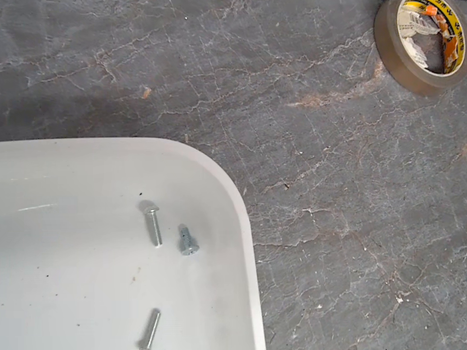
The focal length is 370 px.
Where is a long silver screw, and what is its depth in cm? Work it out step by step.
Location: (150, 213)
Edges: (151, 206), (155, 246)
Size in the image = √((155 − 151)² + (246 − 206)²) = 40 px
Real size ≈ 2.4 cm
Distance from the camera = focal length × real size ÷ size in the image = 370 × 2.4 ÷ 40 = 22.2 cm
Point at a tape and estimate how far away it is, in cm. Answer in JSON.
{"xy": [420, 23], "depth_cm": 34.4}
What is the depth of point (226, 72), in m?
0.275
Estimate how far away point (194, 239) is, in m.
0.238
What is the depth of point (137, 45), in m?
0.254
